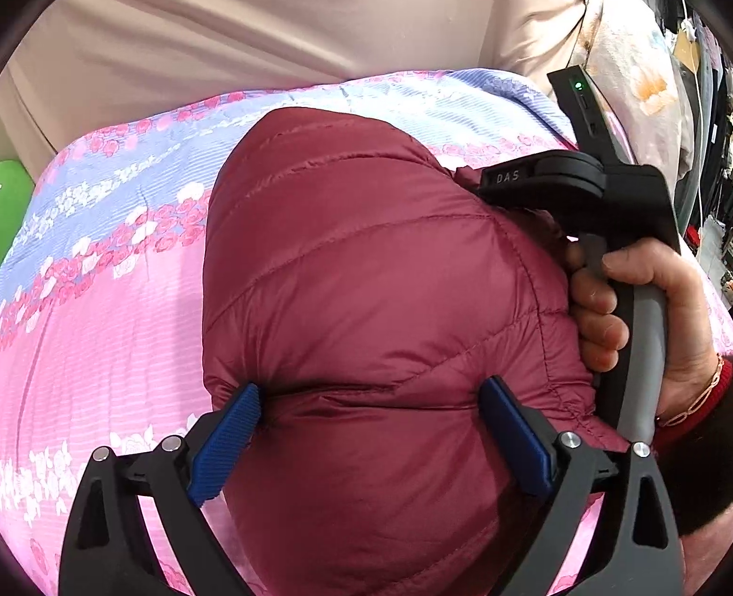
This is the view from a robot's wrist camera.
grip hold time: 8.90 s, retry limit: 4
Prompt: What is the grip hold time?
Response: 8.90 s

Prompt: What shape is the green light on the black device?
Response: Small round dot

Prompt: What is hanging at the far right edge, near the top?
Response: Clothes

Prompt: Could you estimate how far the surface at (195, 206) is from the camera? Measure in cm. Just the number.
Response: 29

Prompt: What's the depth to the surface at (544, 282)? Measure in cm. Just the number.
Response: 12

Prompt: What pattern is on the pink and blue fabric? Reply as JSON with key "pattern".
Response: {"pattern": "floral"}

